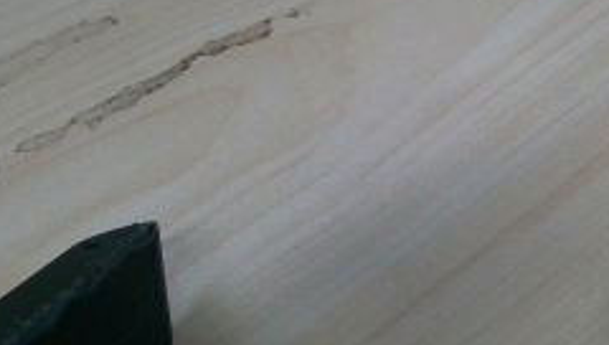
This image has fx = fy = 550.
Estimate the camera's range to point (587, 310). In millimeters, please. 96 mm
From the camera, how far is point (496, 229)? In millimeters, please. 106 mm
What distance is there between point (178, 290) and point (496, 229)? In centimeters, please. 6.3 cm
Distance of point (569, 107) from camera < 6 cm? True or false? False
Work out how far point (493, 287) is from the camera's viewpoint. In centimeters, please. 10.1 cm
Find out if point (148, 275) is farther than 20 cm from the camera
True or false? False
